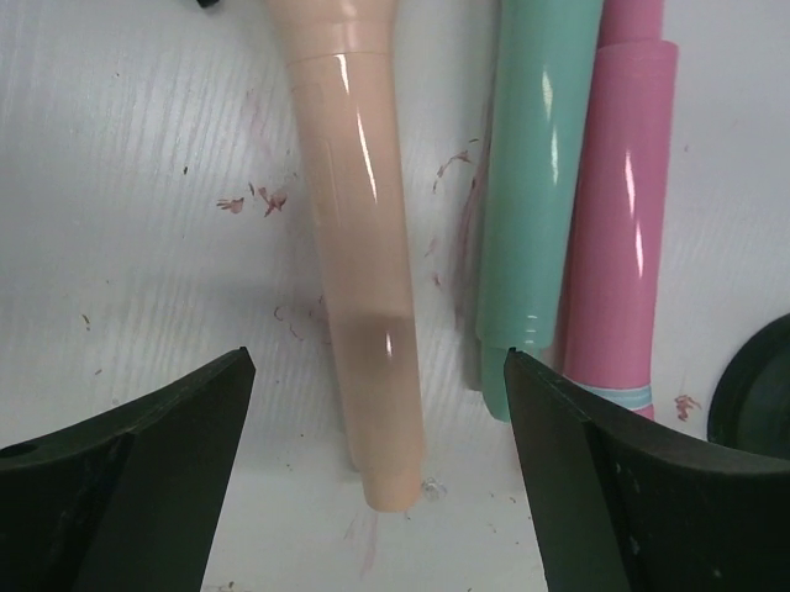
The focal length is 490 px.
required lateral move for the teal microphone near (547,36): Right
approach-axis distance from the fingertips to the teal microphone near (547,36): 0.090 m
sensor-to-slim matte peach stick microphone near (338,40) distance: 0.146 m
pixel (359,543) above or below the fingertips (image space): Below
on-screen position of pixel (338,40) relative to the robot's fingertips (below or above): Above
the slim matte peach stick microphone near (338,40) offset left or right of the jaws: Left: 0.012 m
